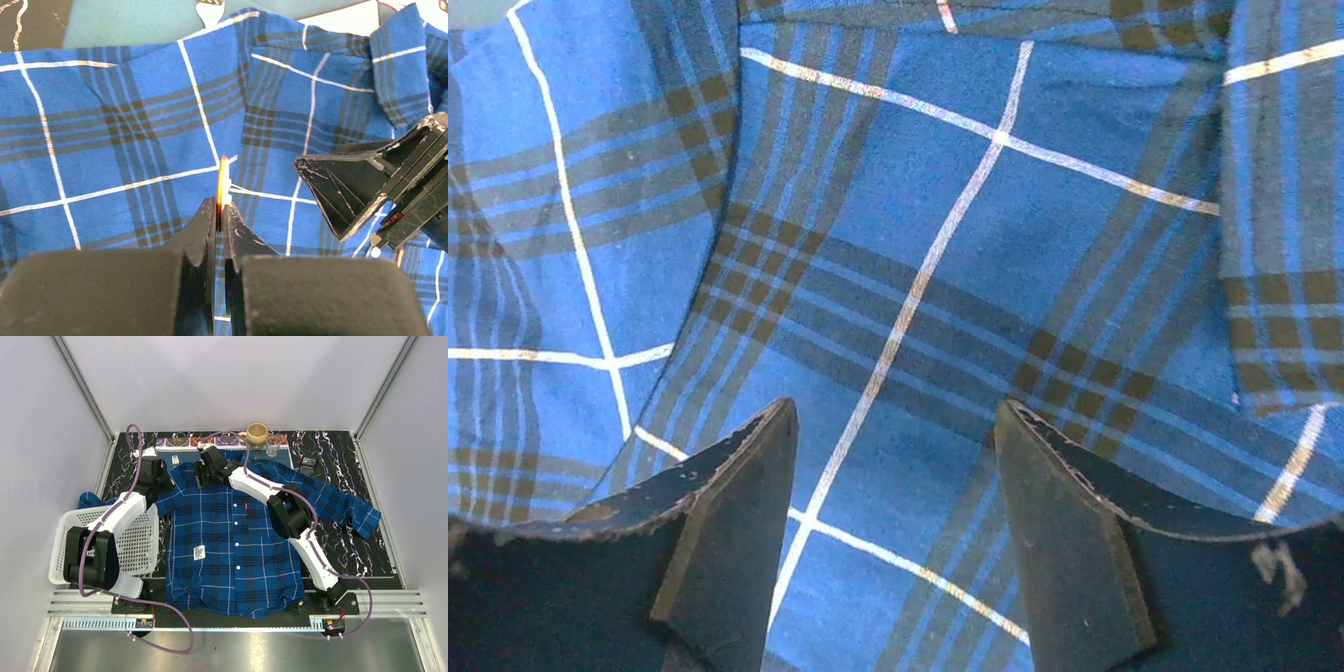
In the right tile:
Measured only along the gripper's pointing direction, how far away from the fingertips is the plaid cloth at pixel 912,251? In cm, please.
3.9
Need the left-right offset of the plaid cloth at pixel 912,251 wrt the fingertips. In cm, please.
0.5 right
